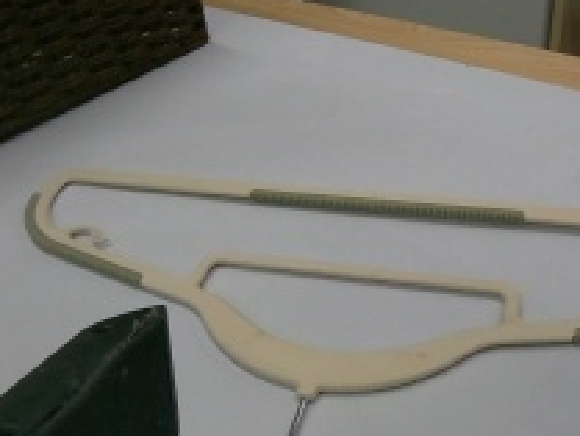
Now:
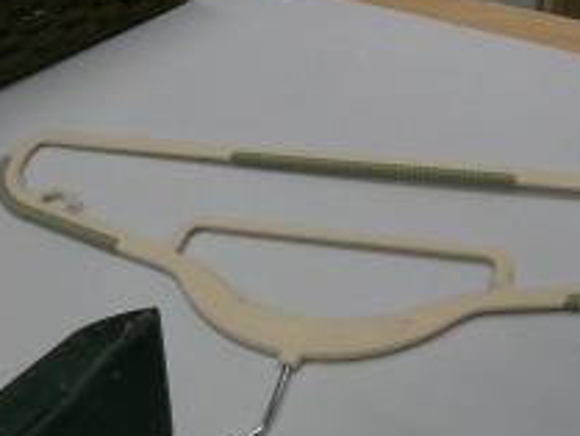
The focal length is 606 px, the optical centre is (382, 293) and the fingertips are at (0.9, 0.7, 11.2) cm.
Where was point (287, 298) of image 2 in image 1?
[304, 332]
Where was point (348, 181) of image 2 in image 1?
[362, 218]
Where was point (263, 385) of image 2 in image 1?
[281, 417]
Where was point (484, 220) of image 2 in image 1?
[494, 256]
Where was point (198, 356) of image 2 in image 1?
[218, 388]
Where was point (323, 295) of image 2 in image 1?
[339, 329]
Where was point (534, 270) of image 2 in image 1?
[543, 305]
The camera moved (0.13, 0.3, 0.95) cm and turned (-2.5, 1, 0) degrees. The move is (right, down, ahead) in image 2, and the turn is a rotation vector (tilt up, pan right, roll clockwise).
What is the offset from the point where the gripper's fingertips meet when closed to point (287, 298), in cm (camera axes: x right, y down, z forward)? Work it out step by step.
Same point in image 1: (304, 332)
Lens distortion: small
Corrected for the turn = (304, 332) rotated by (2.5, -1, 0) degrees = (293, 306)
Parallax in y = 306 - 298 = 8 px, too small to triangulate
Estimated depth ≈ 25.4 cm
Right of the camera = (x - centre x) × depth / focal length = (287 - 382) × 25.4 / 606 = -4.0 cm
Down from the camera = (y - centre y) × depth / focal length = (298 - 293) × 25.4 / 606 = 0.2 cm
From the fingertips = (right, down, depth) - fingertips = (-4.0, 0.2, 25.4) - (0.9, 0.7, 11.2) = (-4.9, -0.5, 14.2) cm
If I closed now, would that point be between the fingertips? no
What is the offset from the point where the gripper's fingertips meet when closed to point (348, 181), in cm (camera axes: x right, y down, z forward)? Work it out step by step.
Same point in image 1: (362, 218)
Lens distortion: small, but the parallax is too slight for a reliable depth
Estimated depth ≈ 30.7 cm
Right of the camera = (x - centre x) × depth / focal length = (348 - 382) × 30.7 / 606 = -1.7 cm
Down from the camera = (y - centre y) × depth / focal length = (181 - 293) × 30.7 / 606 = -5.7 cm
From the fingertips = (right, down, depth) - fingertips = (-1.7, -5.7, 30.7) - (0.9, 0.7, 11.2) = (-2.6, -6.4, 19.5) cm
If I closed now, would that point be between the fingertips? no
